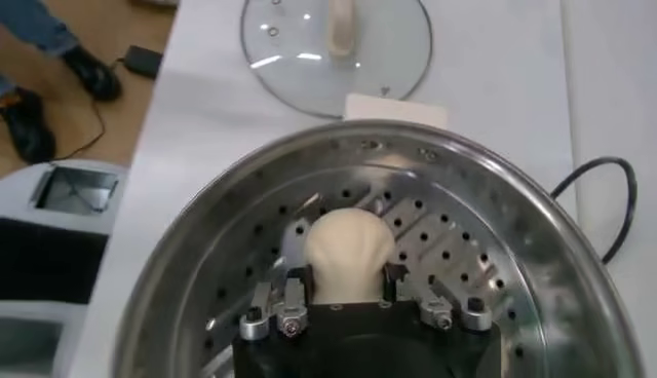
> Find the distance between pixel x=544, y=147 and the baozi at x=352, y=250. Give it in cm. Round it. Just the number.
37
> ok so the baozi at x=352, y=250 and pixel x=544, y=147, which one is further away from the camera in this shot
pixel x=544, y=147
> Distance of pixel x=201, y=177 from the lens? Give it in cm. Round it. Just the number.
43
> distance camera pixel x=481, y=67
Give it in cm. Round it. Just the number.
48
